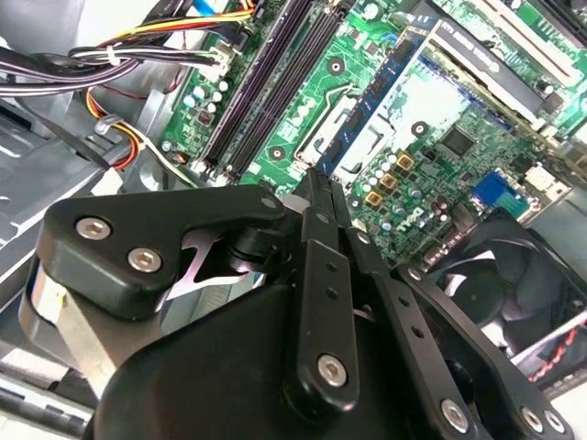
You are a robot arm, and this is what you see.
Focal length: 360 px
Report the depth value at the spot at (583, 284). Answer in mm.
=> Approximately 164 mm.
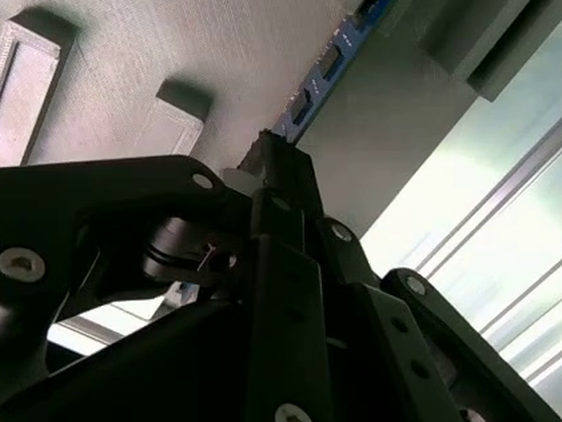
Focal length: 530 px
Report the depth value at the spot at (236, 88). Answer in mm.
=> Approximately 168 mm.
